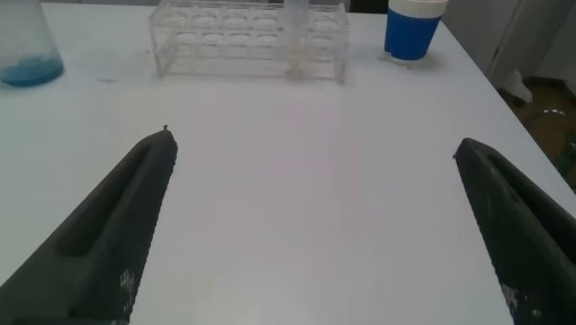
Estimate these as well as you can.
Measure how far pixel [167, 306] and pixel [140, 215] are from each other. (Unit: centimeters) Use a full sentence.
The real-world distance between pixel [167, 306] and pixel [140, 215] is approximately 18.5 cm.
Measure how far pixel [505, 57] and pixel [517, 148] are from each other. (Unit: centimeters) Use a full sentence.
The real-world distance between pixel [505, 57] and pixel [517, 148] is approximately 145.4 cm.
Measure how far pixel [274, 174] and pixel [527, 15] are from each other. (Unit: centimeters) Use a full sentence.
The real-world distance between pixel [274, 174] and pixel [527, 15] is approximately 161.2 cm.
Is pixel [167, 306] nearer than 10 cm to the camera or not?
Nope
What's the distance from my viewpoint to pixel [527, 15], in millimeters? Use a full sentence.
Seen from the camera, pixel [527, 15] lies at a depth of 1477 mm.
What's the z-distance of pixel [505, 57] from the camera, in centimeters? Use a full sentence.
Along the camera's viewing axis, pixel [505, 57] is 158.6 cm out.
